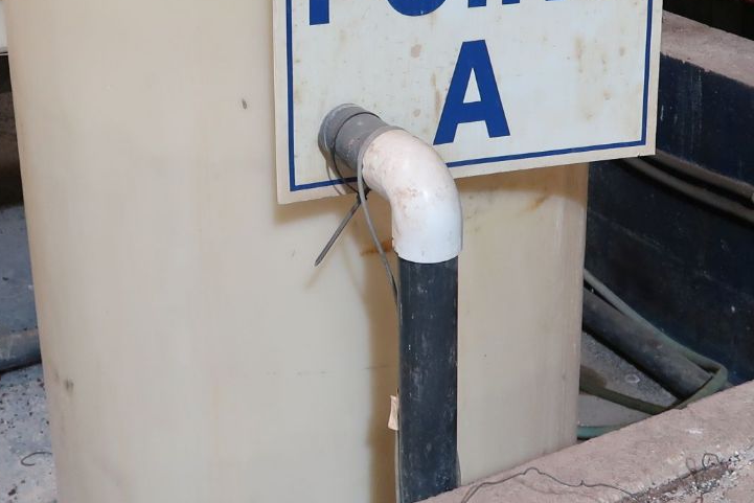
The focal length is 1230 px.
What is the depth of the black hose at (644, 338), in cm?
260.9
